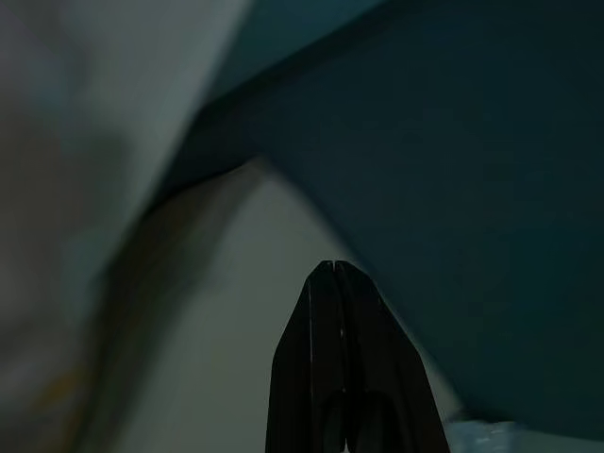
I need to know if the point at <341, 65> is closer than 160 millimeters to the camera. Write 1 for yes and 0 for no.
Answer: 0
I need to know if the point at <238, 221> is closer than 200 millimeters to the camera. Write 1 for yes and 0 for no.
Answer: 0
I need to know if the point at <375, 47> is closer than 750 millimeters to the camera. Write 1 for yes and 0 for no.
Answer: 1
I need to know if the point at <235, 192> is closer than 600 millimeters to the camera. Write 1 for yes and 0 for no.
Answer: 1
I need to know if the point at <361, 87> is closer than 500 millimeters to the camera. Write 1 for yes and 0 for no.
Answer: 1
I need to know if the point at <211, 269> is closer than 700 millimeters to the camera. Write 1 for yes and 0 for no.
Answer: 1
